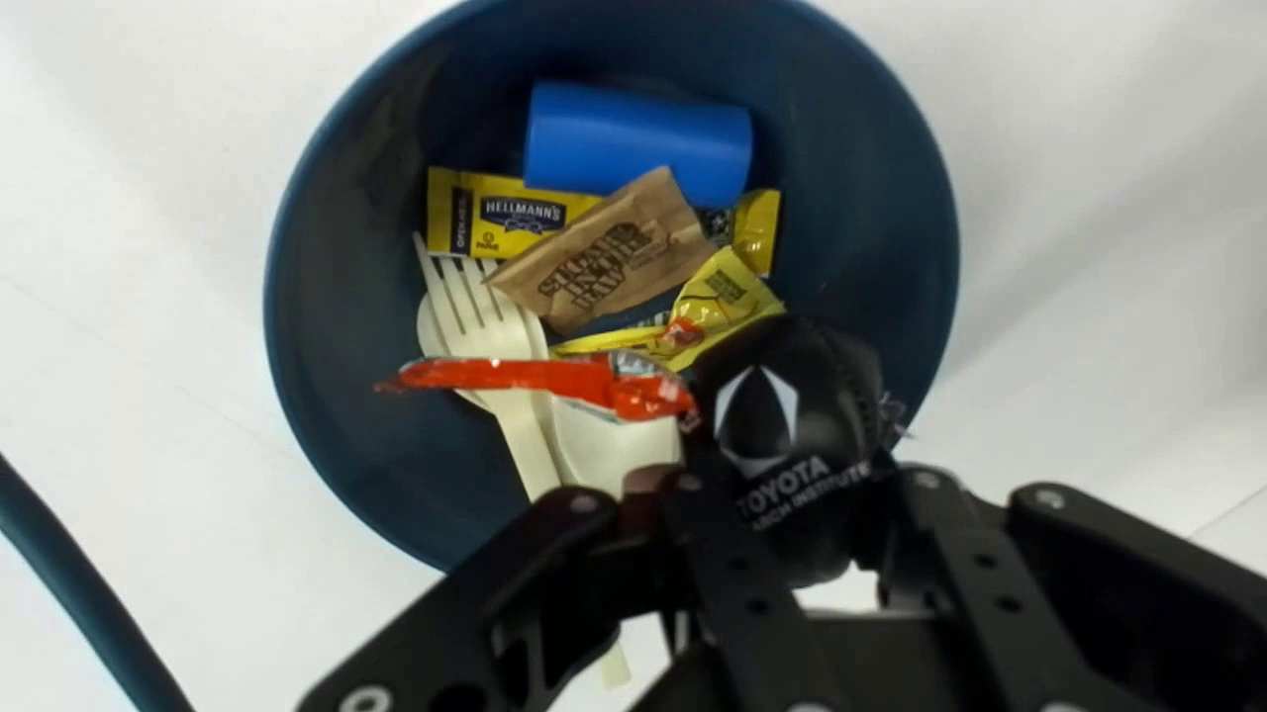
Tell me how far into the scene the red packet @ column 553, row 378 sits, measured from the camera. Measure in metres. 0.175 metres
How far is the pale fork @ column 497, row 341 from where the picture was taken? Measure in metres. 0.212 metres
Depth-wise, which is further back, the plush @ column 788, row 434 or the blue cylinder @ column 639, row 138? the blue cylinder
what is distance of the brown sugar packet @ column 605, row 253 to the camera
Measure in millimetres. 204 millimetres
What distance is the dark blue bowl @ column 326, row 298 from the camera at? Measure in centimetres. 17.9 centimetres
